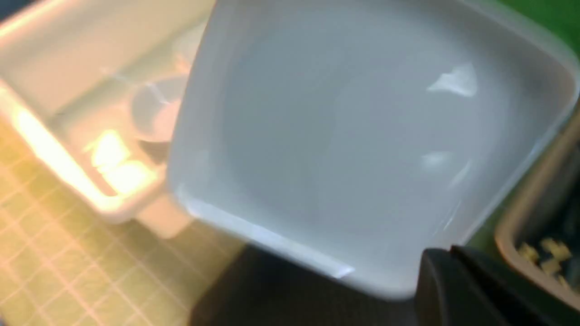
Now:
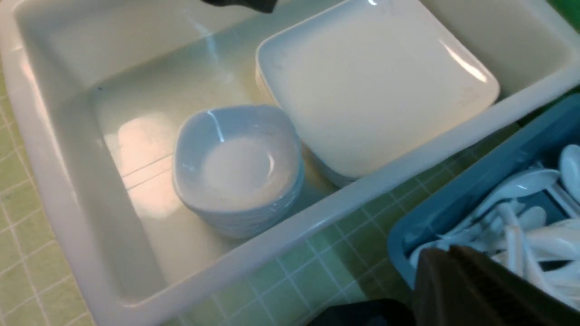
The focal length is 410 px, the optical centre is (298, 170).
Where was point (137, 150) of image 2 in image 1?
[103, 146]
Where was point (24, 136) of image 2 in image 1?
[12, 123]
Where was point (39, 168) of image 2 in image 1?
[29, 138]
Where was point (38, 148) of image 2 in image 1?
[25, 127]
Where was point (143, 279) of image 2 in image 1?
hidden
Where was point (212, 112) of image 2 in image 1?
[153, 84]
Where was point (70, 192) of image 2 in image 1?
[55, 145]
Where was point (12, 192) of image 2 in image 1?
[6, 201]
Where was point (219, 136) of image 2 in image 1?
[162, 101]
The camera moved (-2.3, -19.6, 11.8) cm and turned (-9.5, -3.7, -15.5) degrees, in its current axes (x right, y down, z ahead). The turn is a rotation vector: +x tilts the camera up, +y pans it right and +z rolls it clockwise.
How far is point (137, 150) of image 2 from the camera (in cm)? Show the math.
In image 1: (103, 146)
Lens distortion: small
Without the rotation = (103, 146) rotated by (9.5, 3.7, 15.5) degrees = (151, 30)
Disparity in y = 30 - 150 = -120 px
Pixels from centre = 30 - 170 = -140 px
Depth = (focal length * move down - pixels from centre * move ahead) / disparity = (410 * (-19.6) - (-140) * 11.8) / (-120) = (-8036 - (-1652)) / (-120) = -6384 / (-120) = 53.2 cm
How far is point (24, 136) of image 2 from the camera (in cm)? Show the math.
In image 1: (12, 123)
Lens distortion: small
Without the rotation = (12, 123) rotated by (9.5, 3.7, 15.5) degrees = (69, -17)
Disparity in y = -17 - 136 = -153 px
Pixels from centre = -17 - 170 = -187 px
Depth = (focal length * move down - pixels from centre * move ahead) / disparity = (410 * (-19.6) - (-187) * 11.8) / (-153) = (-8036 - (-2206.6)) / (-153) = -5829.4 / (-153) = 38.1 cm
